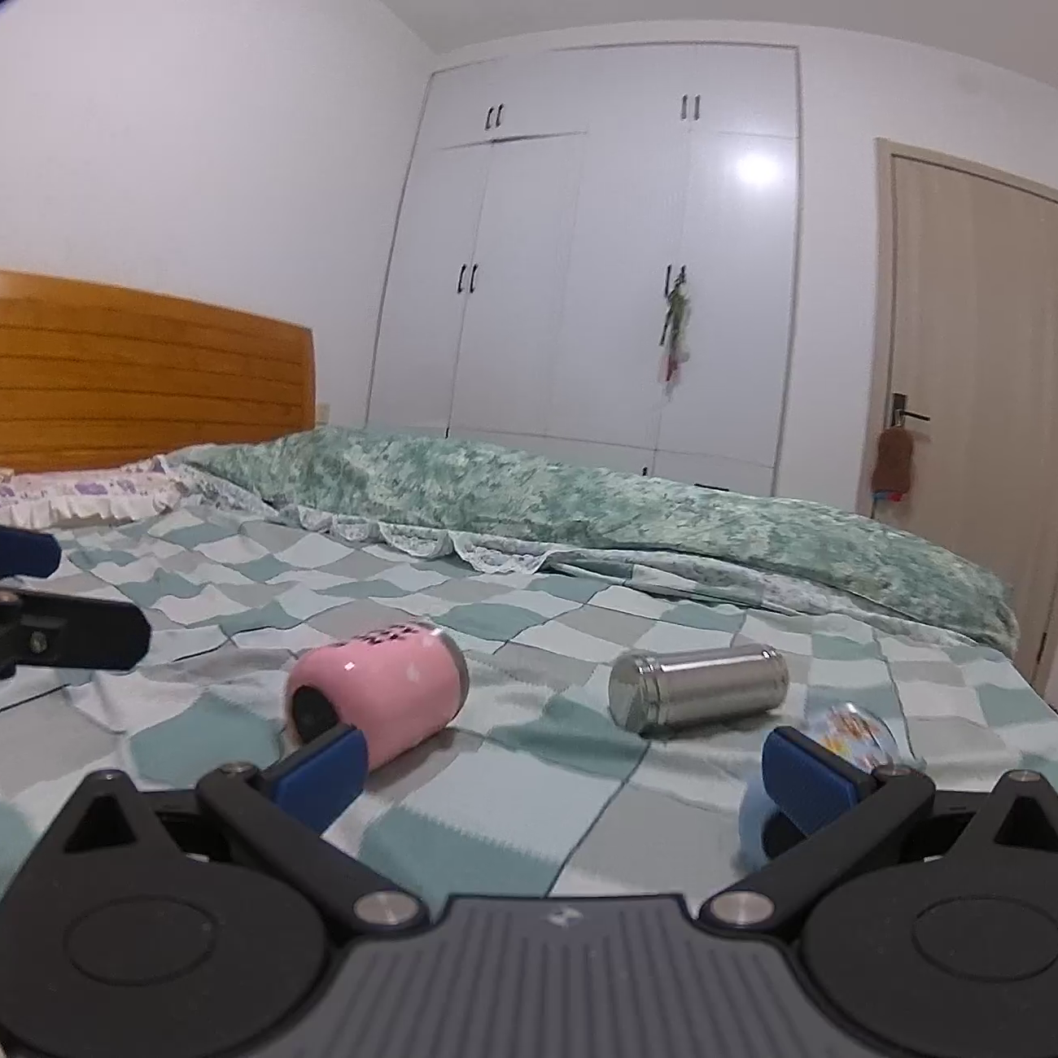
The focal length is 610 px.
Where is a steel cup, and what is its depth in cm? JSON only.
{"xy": [697, 690], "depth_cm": 46.3}
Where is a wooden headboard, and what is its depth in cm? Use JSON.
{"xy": [111, 367], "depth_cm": 120.3}
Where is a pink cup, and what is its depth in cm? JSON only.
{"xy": [383, 701], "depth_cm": 33.3}
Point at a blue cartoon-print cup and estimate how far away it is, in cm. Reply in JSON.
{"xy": [851, 737], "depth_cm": 29.6}
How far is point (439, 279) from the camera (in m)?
2.268
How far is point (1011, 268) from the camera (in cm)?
154.5
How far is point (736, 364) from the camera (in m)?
1.960
